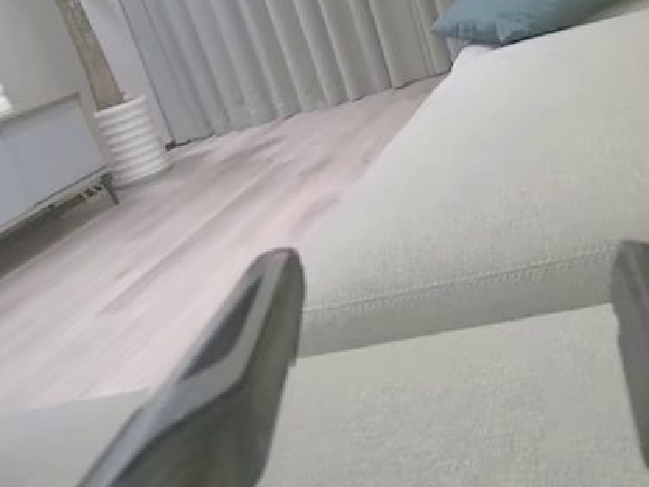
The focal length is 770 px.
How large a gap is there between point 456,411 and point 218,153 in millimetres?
3491

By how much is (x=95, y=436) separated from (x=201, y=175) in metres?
2.905

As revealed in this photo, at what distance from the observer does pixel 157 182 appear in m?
3.553

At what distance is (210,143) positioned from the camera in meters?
4.152

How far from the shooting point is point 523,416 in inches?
13.59

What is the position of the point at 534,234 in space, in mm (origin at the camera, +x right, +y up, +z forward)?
(176, 8, 628)

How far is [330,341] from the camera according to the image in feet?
2.234

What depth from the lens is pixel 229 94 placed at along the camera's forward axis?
4216 millimetres

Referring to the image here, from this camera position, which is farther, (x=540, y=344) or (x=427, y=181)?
(x=427, y=181)

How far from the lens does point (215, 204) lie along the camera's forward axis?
2.778 m

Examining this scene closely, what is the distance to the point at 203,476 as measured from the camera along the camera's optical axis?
79mm

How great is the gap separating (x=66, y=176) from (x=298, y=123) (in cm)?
114.3

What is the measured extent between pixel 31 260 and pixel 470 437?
280.1cm

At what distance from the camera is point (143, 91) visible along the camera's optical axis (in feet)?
14.029

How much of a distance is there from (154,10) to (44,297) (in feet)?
7.449

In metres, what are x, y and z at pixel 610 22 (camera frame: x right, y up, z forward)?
(0.568, 0.442, 1.450)

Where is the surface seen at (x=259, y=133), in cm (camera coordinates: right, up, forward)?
(-31.9, 55.8, 393.2)

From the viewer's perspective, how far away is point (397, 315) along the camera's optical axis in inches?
25.81

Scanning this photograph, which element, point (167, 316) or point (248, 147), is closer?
point (167, 316)

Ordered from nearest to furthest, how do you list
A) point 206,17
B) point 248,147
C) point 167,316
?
point 167,316
point 248,147
point 206,17

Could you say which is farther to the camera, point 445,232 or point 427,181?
point 427,181

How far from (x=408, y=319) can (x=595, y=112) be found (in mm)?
356

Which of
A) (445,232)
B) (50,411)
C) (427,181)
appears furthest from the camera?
(427,181)
